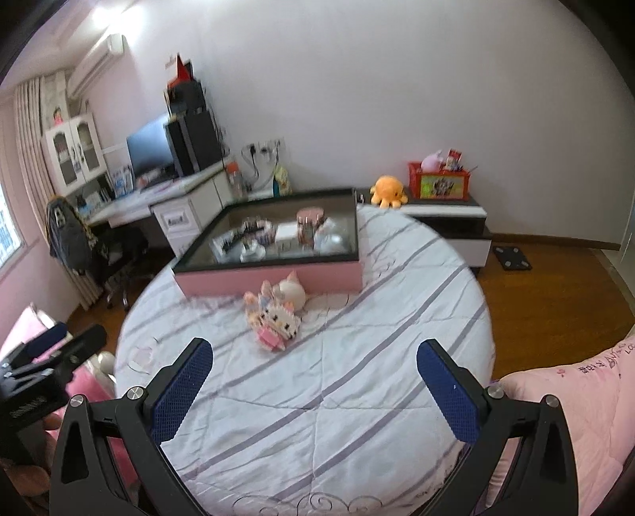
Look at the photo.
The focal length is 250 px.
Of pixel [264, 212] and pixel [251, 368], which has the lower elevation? pixel [251, 368]
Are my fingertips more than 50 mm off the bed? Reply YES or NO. YES
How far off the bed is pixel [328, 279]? 21 mm
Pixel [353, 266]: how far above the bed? 37 mm
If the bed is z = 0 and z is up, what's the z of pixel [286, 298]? 21 mm
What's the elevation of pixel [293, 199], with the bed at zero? 37 mm
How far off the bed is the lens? 219 mm
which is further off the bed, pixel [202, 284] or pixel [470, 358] pixel [202, 284]
